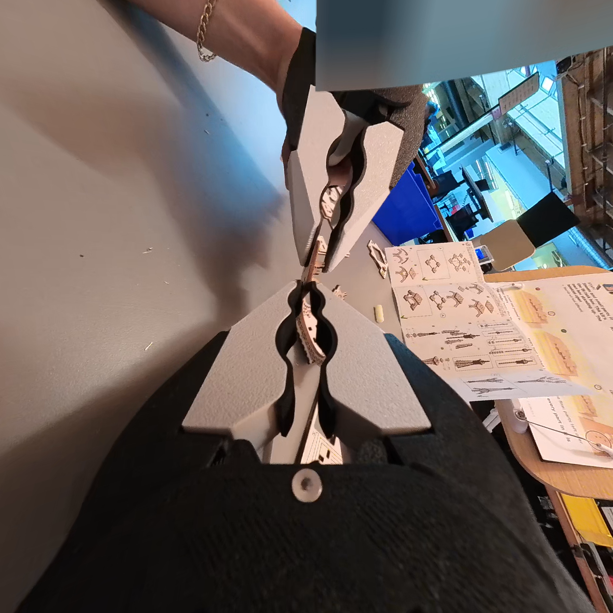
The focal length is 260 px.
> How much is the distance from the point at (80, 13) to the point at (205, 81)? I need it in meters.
Roughly 0.10 meters.
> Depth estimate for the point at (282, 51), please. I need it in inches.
About 8 inches from the camera.
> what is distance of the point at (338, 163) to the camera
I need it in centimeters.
It's roughly 21 centimeters from the lens.
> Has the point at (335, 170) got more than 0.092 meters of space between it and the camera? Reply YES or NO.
YES
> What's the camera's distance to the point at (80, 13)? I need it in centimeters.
Roughly 18 centimeters.
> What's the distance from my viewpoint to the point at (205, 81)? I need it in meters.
I'd estimate 0.26 meters.
